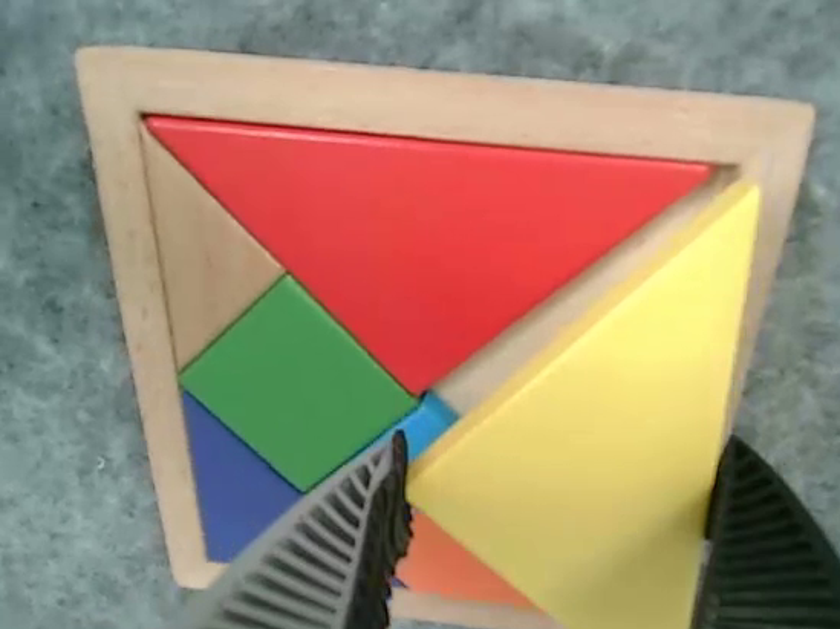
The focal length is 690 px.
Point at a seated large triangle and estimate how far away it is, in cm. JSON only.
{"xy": [429, 228], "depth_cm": 12.3}
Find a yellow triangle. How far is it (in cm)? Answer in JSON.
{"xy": [611, 398], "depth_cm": 10.2}
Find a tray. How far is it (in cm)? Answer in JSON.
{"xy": [461, 91], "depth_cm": 11.3}
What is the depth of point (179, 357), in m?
0.140
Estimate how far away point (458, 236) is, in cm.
12.3
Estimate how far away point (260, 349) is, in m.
0.137
